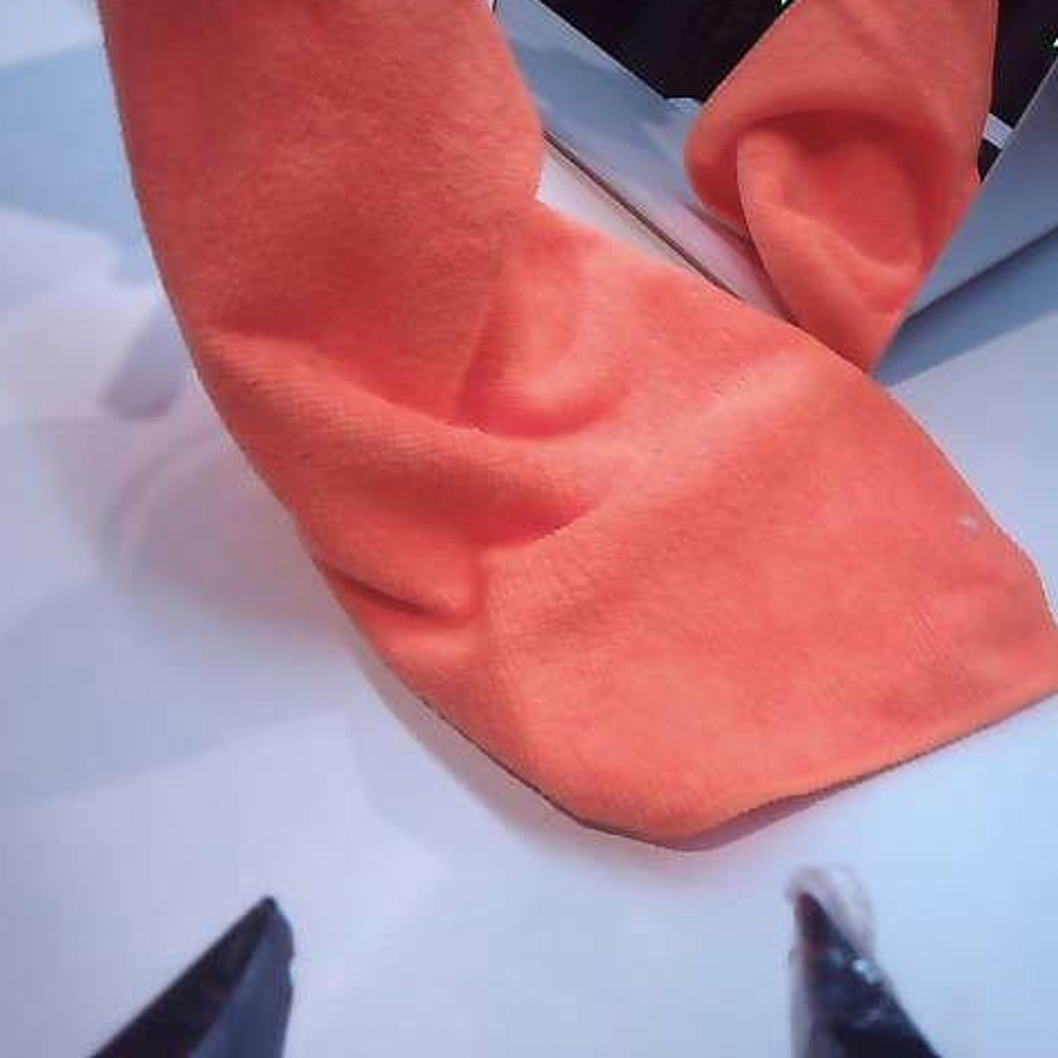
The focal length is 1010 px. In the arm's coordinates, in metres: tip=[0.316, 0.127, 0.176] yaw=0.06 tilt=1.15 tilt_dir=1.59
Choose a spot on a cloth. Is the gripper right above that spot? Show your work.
Cloth: pixel (586, 526)
Going straight down, the gripper lands: below the picture
Error right in the picture ≈ 0.002 m
Error up in the picture ≈ 0.115 m
Picture right, in the arm's axes = (cos(yaw), sin(yaw)) = (cos(0.06), sin(0.06)) = (0.998, 0.060)
Picture up, in the arm's axes = (-sin(yaw), cos(yaw)) = (-0.060, 0.998)
Move = error right × picture right + error up × picture up = 0.002 × (0.998, 0.060) + 0.115 × (-0.060, 0.998) = (-0.005, 0.115) m
Target = tip + move = (0.316, 0.127) + (-0.005, 0.115) = (0.311, 0.242) m
Distance to move = √((-0.005)² + 0.115²) = 0.115 m
Lined up (within 0.02 m)? 0.115 ≥ 0.02, so no
